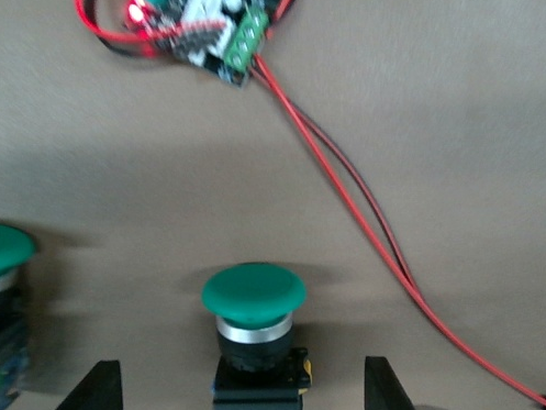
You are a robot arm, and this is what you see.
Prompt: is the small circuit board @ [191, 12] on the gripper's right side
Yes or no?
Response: No.

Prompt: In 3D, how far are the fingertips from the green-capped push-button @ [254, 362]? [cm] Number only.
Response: 1.0

